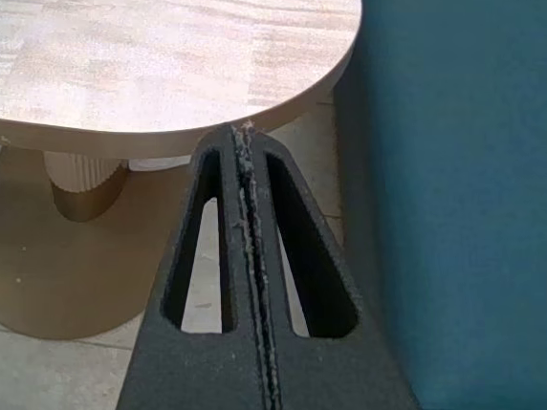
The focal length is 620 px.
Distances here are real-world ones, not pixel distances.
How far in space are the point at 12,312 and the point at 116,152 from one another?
0.781m

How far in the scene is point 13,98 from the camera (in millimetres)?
306

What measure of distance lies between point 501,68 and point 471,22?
102 millimetres

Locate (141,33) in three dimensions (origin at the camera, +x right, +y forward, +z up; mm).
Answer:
(-80, 352, 102)

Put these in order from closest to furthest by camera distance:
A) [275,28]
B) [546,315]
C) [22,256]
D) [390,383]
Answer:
[390,383] → [275,28] → [546,315] → [22,256]

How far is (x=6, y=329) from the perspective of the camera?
956 mm

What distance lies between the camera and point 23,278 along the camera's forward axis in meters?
1.012

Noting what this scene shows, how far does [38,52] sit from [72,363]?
72.5 cm

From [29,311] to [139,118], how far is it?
78.6cm

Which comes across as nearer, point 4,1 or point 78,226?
point 4,1

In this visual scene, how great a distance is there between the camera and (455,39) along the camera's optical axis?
2.906ft

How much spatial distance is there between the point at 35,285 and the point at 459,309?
70.2 cm

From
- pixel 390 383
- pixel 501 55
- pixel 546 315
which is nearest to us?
pixel 390 383

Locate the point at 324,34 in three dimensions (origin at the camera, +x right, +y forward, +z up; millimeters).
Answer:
(29, 373, 103)

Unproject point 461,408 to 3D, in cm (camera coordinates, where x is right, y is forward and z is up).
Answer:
(16.0, 57.4, -17.8)

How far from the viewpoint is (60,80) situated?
0.319 meters

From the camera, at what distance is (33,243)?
1055 millimetres

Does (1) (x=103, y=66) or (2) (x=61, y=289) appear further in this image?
(2) (x=61, y=289)

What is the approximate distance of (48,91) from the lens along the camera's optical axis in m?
0.313

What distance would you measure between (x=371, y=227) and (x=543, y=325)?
0.198 m

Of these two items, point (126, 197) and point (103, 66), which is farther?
point (126, 197)

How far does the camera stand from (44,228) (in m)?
1.078

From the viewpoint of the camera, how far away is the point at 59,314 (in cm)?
98.7
